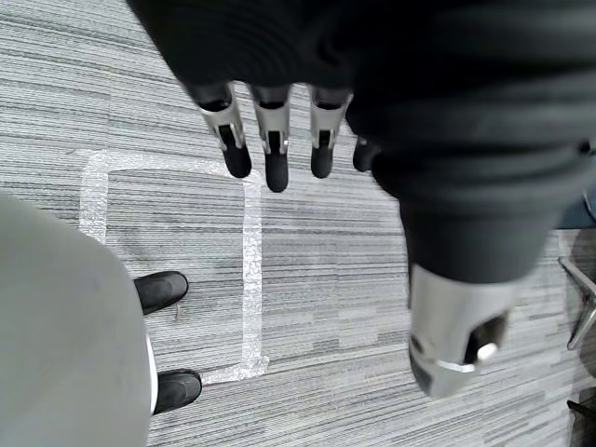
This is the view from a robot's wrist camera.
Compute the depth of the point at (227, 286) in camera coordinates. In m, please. Roughly 0.573 m
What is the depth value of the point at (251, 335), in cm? Roughly 58.2 cm
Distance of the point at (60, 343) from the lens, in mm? Roughly 140 mm
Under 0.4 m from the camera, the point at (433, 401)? No
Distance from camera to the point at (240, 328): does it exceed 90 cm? No
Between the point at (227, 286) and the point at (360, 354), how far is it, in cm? Roughly 36.1 cm
